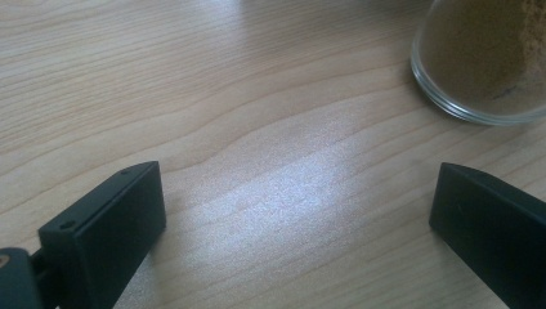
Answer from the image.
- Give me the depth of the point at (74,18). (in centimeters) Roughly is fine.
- 20 centimeters
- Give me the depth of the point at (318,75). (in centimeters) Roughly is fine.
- 17 centimeters
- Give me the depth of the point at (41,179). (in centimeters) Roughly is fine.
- 14 centimeters
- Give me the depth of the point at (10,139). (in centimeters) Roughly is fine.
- 15 centimeters
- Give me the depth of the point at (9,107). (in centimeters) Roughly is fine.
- 16 centimeters
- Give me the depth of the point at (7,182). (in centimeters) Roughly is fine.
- 14 centimeters
